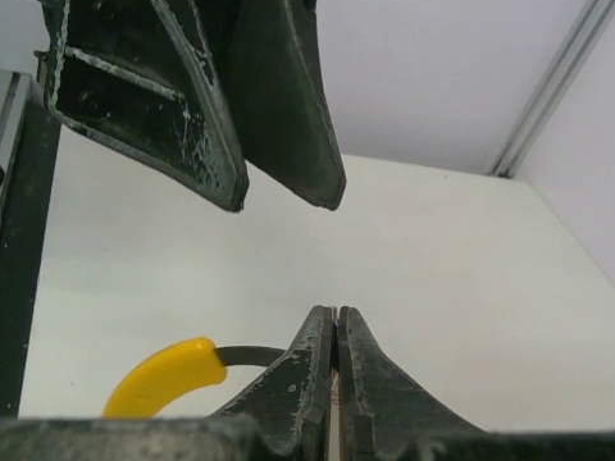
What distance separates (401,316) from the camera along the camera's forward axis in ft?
1.82

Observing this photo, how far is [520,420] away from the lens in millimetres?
495

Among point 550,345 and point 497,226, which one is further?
point 497,226

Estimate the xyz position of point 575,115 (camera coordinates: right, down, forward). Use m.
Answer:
(0.408, -0.174, 0.818)

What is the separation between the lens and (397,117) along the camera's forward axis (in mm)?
846

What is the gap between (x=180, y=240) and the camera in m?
0.55

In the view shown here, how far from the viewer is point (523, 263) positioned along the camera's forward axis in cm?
70.3

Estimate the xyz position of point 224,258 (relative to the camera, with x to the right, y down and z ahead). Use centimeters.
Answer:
(-8.0, 2.7, 54.5)

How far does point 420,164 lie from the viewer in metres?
0.92

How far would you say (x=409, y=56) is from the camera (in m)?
0.79

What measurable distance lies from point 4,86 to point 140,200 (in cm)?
24.1

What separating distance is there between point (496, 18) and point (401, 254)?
389mm

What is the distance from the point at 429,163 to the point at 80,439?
923 millimetres

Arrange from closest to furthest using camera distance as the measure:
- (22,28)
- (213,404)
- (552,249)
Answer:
1. (213,404)
2. (22,28)
3. (552,249)

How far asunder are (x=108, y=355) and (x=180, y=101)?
31.1 centimetres

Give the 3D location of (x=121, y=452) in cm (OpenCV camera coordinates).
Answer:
(-1.1, 1.3, 3.2)

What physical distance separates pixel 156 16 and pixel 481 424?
43.3cm

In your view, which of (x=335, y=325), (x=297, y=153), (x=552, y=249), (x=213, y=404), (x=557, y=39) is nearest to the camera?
(x=335, y=325)

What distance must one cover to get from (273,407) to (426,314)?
20.03 inches

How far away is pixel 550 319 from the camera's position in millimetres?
624

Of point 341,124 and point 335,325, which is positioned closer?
point 335,325

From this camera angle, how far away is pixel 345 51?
761 mm

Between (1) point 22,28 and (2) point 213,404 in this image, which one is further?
(1) point 22,28
